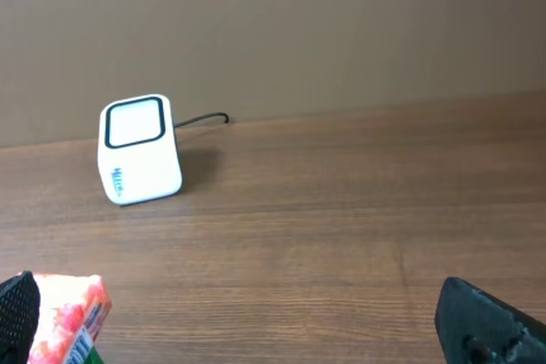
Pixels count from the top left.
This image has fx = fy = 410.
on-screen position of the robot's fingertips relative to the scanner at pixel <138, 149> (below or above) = below
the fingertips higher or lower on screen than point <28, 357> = higher
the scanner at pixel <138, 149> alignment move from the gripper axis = left: 11.4 cm; down: 12.6 cm
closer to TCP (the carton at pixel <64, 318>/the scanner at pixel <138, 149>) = the carton
